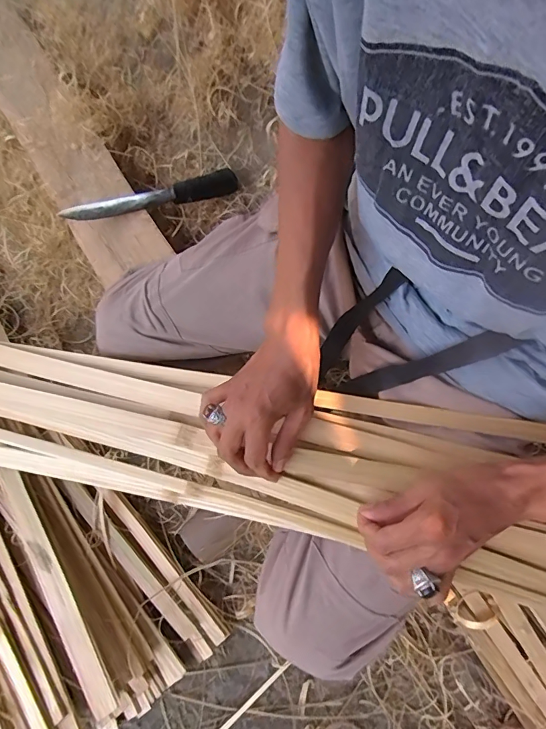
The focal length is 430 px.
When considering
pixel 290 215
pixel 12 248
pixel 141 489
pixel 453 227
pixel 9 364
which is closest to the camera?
pixel 453 227

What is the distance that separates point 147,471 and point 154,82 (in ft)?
2.539

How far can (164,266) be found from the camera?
0.546 metres

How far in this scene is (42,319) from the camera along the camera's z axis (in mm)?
743

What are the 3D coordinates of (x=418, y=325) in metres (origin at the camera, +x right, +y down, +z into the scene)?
(0.141, -0.038, 0.414)

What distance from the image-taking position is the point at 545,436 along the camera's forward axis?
416 mm

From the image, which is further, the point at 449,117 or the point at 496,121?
the point at 449,117

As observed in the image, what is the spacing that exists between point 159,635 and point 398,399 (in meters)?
0.482

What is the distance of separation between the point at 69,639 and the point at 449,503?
20.09 inches

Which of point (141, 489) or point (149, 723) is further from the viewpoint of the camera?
point (149, 723)

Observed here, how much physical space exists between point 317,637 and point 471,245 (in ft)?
1.198

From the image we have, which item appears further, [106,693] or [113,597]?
[113,597]

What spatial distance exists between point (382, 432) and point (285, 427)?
11.1 centimetres

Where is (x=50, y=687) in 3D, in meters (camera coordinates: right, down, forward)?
(-0.300, 0.435, 0.580)

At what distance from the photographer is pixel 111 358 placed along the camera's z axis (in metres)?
0.531

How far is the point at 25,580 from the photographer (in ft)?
2.064

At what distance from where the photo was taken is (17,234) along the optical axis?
76.1cm

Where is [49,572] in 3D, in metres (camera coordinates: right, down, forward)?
(-0.300, 0.280, 0.576)

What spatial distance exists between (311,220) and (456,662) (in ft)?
2.122

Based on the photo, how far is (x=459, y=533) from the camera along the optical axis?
1.108ft

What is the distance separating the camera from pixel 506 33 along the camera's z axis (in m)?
0.193

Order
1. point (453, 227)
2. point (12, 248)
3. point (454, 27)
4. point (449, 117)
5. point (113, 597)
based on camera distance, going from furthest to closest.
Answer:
point (12, 248) → point (113, 597) → point (453, 227) → point (449, 117) → point (454, 27)

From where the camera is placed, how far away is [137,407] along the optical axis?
49.8cm
